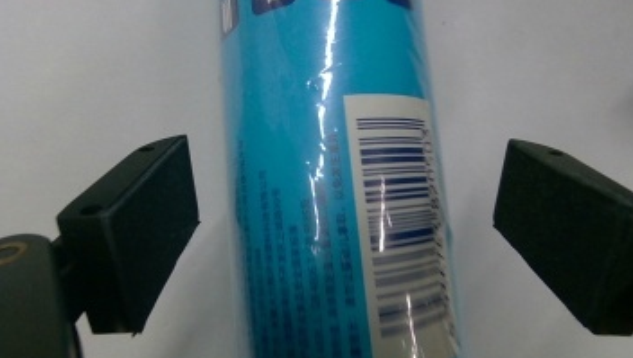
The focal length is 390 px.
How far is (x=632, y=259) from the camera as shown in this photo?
6.7 centimetres

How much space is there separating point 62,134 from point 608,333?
0.16 meters

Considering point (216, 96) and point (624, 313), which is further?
point (216, 96)

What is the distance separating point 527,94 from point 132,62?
14.6 centimetres

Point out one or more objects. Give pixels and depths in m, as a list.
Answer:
- roll (340, 170): 0.082 m

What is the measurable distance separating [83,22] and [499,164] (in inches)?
6.26

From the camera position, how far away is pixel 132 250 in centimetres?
7.2

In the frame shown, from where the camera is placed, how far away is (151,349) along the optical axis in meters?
0.13

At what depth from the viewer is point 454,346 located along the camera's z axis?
0.286 feet

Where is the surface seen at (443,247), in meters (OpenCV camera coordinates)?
(0.029, 0.016, 0.089)

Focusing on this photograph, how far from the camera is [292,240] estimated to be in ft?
0.27

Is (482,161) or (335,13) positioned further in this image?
(482,161)

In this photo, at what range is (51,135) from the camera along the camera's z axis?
0.446ft

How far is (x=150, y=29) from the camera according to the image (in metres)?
0.14

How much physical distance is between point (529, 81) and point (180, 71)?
0.13m

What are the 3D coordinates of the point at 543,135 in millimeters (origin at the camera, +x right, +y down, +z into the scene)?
(85, -16, 143)

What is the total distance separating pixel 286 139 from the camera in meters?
0.08

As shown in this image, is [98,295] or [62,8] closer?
[98,295]
